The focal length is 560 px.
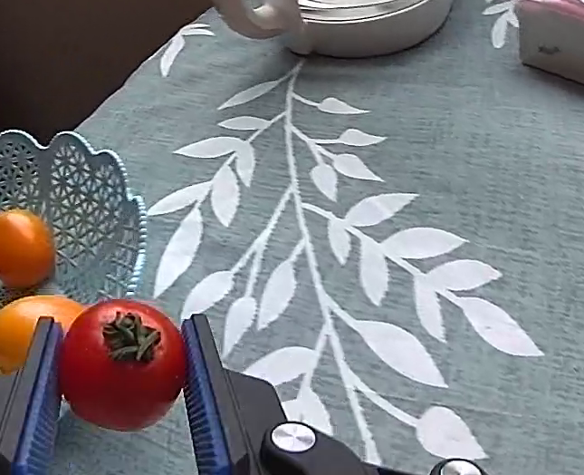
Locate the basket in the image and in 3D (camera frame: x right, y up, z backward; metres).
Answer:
[90, 182], at (-0.101, 0.027, -0.267)

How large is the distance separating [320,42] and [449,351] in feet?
0.802

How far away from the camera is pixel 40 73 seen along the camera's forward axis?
834 mm

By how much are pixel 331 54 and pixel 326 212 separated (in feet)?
0.513

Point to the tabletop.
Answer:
[533,318]

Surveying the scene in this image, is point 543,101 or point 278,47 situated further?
point 278,47

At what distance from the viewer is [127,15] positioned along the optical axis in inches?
27.41

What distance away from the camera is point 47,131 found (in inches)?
37.02

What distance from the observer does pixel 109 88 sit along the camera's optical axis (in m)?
0.807

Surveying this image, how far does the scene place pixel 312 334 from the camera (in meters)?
0.234

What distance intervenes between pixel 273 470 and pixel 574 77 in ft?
1.054

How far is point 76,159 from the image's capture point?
0.885 ft

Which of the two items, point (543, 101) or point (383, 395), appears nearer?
point (383, 395)

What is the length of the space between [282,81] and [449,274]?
18.9cm

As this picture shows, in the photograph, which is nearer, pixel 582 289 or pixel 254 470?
pixel 254 470

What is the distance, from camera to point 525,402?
19.7 centimetres

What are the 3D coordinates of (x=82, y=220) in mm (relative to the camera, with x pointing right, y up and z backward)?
(-107, 8, -274)

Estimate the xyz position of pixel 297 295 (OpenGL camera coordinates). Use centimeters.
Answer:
(0.3, -2.5, -24.8)

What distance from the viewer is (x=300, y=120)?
32.9 centimetres
